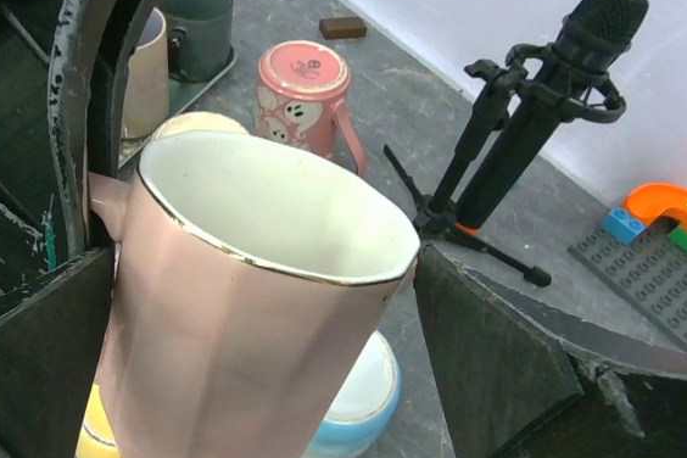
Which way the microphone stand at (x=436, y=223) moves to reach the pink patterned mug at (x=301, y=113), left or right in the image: left.
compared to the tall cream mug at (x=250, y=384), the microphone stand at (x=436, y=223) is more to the right in this shot.
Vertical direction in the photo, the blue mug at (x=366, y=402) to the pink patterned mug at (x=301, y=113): up.
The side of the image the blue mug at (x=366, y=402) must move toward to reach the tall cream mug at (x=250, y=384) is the left.
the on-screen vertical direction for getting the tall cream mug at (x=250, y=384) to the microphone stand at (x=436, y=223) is up
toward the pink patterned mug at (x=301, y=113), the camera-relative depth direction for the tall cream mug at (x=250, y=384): farther
